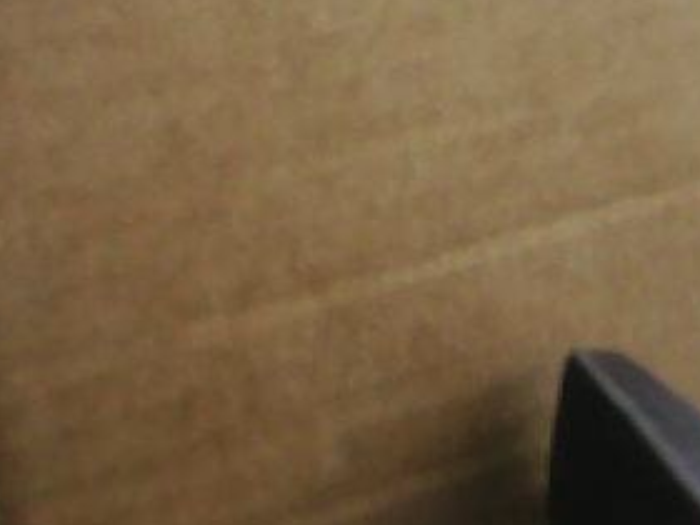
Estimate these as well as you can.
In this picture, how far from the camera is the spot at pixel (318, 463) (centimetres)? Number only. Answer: 11.9
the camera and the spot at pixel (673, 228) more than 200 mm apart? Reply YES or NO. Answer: NO.
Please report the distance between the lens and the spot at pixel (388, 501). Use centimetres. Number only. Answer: 12.3
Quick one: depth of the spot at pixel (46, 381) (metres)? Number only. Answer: 0.105
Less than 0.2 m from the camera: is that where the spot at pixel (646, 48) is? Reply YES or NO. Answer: YES.
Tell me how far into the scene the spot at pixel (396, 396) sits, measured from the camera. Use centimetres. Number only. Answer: 12.2
